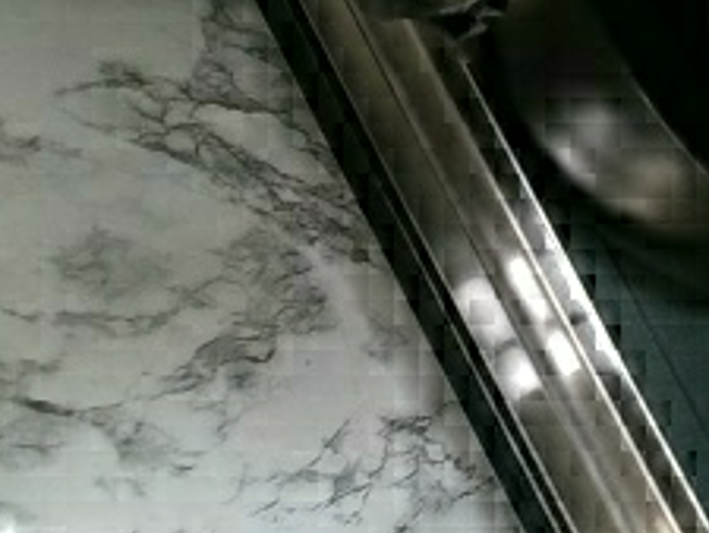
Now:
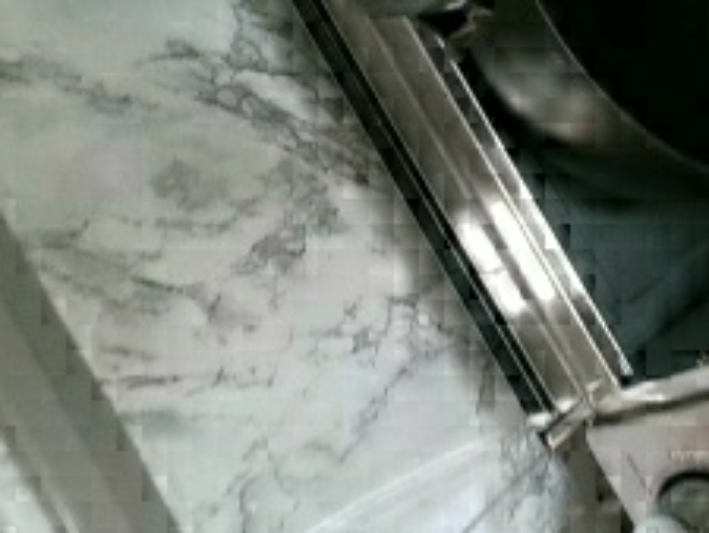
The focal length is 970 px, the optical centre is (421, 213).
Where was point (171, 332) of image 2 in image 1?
[64, 478]
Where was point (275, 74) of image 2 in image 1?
[252, 110]
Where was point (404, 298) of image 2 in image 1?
[410, 421]
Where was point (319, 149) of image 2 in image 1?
[305, 213]
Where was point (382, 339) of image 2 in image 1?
[375, 482]
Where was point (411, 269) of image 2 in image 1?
[422, 380]
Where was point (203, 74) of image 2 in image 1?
[149, 108]
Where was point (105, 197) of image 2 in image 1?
out of view
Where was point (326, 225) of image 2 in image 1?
[306, 319]
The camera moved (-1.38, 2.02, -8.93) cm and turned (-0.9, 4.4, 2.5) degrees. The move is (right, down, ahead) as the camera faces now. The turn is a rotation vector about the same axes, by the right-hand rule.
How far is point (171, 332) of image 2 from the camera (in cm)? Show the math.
In image 1: (64, 478)
Lens distortion: small
Without the rotation = (64, 478) rotated by (0.9, -4.4, -2.5) degrees = (-9, 487)
Disparity in x = -9 - 171 = -180 px
Pixels from centre = -9 - 421 = -430 px
Depth = (focal length × move right - pixels from centre × move ahead) / disparity = (970 × (-1.38) - (-430) × (-8.93)) / (-180) = (-1338.6 - 3839.9) / (-180) = -5178.5 / (-180) = 28.8 cm
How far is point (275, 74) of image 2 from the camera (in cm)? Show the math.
In image 1: (252, 110)
Lens distortion: small
Without the rotation = (252, 110) rotated by (0.9, -4.4, -2.5) degrees = (169, 102)
Disparity in x = 169 - 275 = -106 px
Pixels from centre = 169 - 421 = -252 px
Depth = (focal length × move right - pixels from centre × move ahead) / disparity = (970 × (-1.38) - (-252) × (-8.93)) / (-106) = (-1338.6 - 2250.36) / (-106) = -3588.96 / (-106) = 33.9 cm
